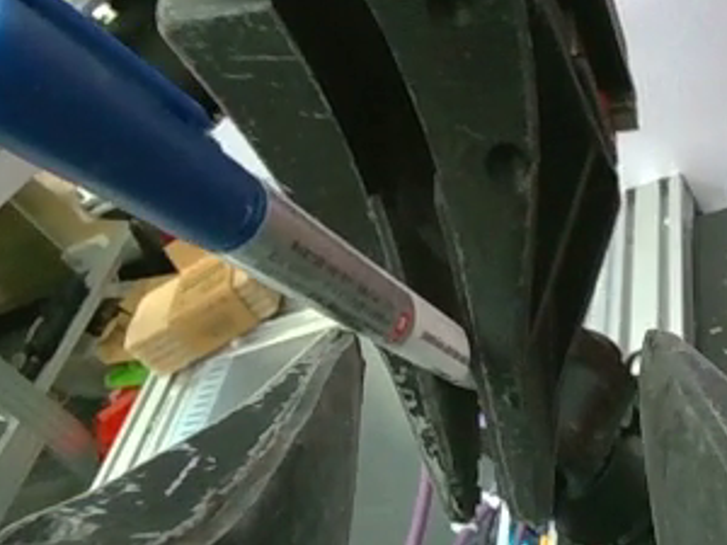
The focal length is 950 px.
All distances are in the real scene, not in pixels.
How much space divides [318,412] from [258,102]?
7.1cm

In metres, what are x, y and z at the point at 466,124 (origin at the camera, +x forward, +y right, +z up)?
(0.159, 0.017, 0.025)

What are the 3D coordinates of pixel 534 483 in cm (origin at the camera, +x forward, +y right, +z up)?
(19.5, 3.5, -4.4)

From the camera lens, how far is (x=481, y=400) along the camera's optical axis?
190 millimetres

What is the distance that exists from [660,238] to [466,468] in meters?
0.554

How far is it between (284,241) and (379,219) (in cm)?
5.9

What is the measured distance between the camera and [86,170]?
0.096 meters

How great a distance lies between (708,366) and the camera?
117 mm

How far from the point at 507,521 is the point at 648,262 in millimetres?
222

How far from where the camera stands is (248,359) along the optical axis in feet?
3.096

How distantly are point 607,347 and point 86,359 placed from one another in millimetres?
2446

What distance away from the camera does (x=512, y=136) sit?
0.520ft

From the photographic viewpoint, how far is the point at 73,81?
0.089 meters

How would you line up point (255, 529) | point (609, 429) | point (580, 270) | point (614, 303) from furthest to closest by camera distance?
point (614, 303), point (609, 429), point (580, 270), point (255, 529)

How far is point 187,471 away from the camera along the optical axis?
0.094 m

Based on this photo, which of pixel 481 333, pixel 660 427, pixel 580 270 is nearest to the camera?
pixel 660 427

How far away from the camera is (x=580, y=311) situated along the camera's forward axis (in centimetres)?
21.3

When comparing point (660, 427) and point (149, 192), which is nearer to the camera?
point (149, 192)

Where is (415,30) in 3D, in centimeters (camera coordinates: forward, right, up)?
(14.6, 0.8, 3.8)

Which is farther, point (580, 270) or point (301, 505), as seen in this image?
point (580, 270)

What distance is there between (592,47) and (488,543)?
1.573ft

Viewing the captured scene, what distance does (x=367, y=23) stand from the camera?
163 millimetres

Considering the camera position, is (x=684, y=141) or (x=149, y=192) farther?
(x=684, y=141)
